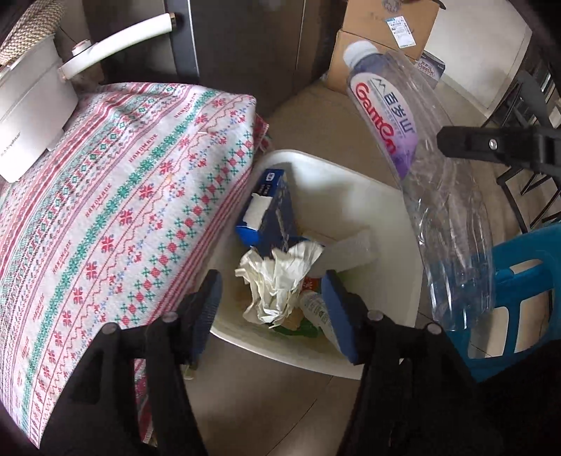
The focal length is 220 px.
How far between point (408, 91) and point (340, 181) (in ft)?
0.55

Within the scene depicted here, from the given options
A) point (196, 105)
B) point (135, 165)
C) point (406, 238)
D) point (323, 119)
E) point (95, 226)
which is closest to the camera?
point (95, 226)

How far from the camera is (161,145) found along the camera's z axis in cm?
18.5

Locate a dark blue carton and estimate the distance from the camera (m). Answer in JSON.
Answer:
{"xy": [274, 210], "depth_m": 0.238}

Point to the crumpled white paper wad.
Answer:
(277, 281)

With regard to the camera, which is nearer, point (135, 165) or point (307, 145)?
point (135, 165)

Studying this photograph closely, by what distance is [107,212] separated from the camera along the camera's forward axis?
0.15 m

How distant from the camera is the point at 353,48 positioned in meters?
0.12

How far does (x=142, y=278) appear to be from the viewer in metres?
0.13

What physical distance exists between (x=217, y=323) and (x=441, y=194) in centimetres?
19.6

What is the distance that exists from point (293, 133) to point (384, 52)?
0.56 metres

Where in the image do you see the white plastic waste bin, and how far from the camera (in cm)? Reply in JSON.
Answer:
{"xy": [393, 210], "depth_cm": 25.8}

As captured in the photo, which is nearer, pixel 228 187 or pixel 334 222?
pixel 228 187

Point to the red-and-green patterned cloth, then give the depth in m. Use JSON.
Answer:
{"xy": [116, 196], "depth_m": 0.160}

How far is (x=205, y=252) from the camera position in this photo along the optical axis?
163mm

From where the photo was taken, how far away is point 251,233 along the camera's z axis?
21.0 cm

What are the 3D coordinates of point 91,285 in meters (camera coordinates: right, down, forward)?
(-0.146, 0.053, 0.125)

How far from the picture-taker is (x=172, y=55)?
0.980ft

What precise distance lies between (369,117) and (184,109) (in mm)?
196

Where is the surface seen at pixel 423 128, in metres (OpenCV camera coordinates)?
(0.091, -0.055, 0.096)

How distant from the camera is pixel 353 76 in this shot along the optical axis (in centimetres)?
11.4
